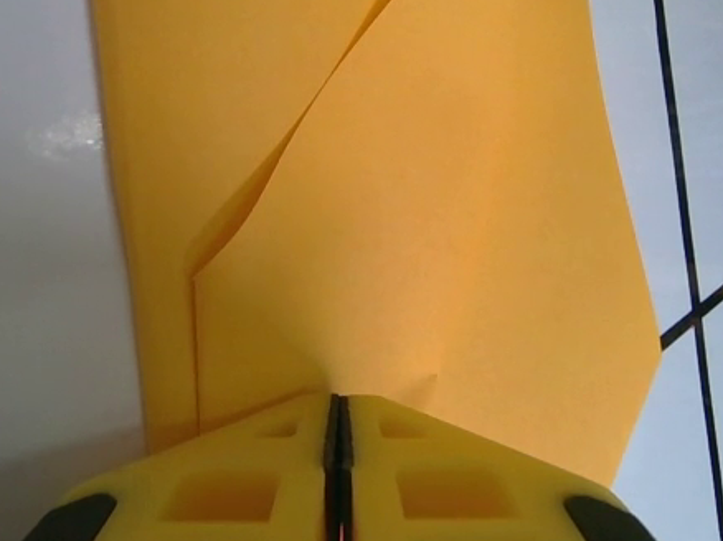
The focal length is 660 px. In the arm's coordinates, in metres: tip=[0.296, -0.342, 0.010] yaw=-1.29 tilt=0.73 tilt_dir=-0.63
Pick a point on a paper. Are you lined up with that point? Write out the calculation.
Paper: pixel (370, 198)
Going straight down, the gripper lands at: (333, 421)
Gap right in the picture ≈ 0.006 m
Gap up in the picture ≈ 0.033 m
Picture right, in the arm's axes = (cos(yaw), sin(yaw)) = (cos(-1.29), sin(-1.29)) = (0.277, -0.961)
Picture up, in the arm's axes = (-sin(yaw), cos(yaw)) = (0.961, 0.277)
Move = gap right · picture right + gap up · picture up = 0.006 · (0.277, -0.961) + 0.033 · (0.961, 0.277) = (0.033, 0.003) m
Goal = tip + move = (0.296, -0.342) + (0.033, 0.003) = (0.329, -0.339) m
Length of the move = √(0.033² + 0.003²) = 0.033 m
Lined up (within 0.02 m)? 0.033 ≥ 0.02, so no
